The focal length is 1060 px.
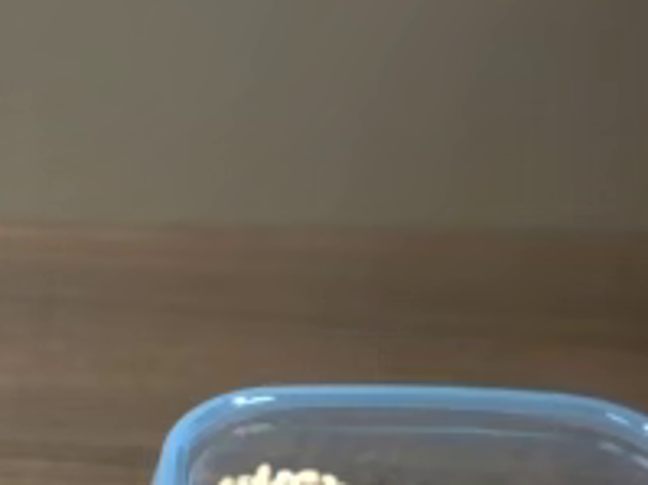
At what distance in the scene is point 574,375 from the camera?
518 millimetres

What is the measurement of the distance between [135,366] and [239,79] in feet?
0.632

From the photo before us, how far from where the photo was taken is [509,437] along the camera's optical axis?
1.153ft

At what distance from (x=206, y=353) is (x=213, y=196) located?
151mm

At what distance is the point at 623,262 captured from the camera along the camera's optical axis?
25.05 inches

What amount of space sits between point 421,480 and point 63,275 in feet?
0.916

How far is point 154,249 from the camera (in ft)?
1.969

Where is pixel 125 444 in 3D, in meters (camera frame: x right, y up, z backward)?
(-0.082, -0.084, -0.431)

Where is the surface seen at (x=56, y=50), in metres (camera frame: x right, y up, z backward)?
(-0.150, 0.109, -0.580)

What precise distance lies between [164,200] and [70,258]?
0.243 ft

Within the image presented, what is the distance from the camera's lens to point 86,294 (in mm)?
543

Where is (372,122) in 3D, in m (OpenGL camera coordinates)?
(0.024, 0.068, -0.624)

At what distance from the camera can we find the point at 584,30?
0.617 m

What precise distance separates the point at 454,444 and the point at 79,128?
33.6 centimetres

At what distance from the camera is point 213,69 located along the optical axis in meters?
0.597

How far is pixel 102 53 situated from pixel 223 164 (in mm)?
96

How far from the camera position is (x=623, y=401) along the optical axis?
502 millimetres

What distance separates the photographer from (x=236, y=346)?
513 millimetres
